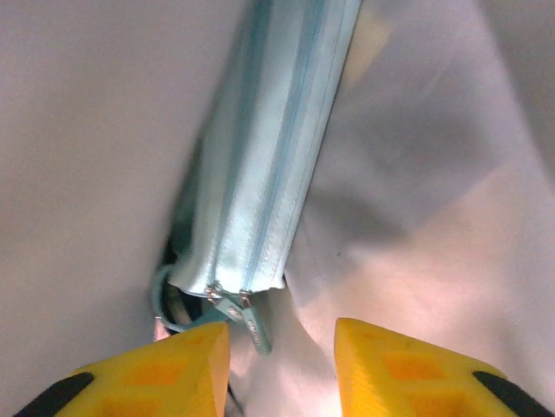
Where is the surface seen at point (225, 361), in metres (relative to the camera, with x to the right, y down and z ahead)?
(-0.014, 0.041, 0.091)

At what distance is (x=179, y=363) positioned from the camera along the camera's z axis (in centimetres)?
7.0

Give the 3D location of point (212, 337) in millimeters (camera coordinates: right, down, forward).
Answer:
(-16, 30, 80)

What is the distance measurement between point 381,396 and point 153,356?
0.154 ft

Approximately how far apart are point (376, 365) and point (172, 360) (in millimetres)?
42

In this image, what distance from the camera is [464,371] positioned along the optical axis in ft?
0.21

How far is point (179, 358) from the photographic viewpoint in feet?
0.23

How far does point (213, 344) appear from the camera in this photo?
7.7cm

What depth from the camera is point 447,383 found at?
6.0cm

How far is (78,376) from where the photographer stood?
64 mm

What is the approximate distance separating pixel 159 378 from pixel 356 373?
42mm

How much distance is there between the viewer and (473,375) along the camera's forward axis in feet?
0.20

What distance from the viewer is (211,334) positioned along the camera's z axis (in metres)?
0.08

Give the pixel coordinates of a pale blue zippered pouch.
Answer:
[261,174]
